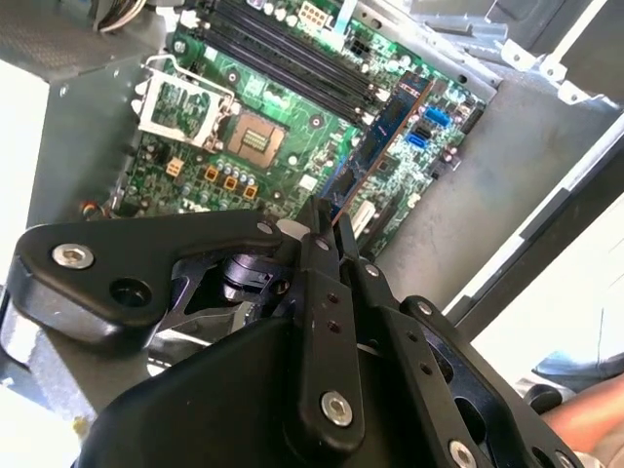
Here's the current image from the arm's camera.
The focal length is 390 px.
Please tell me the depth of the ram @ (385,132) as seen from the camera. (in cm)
Close to 14.1 cm.

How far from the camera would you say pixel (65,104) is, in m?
Somewhere near 0.192 m.

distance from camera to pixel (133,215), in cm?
That's 34.7 cm.

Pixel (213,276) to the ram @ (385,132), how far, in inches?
They're about 3.2 in apart.

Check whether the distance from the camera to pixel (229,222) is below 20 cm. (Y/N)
Y

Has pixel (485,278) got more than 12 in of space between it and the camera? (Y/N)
N

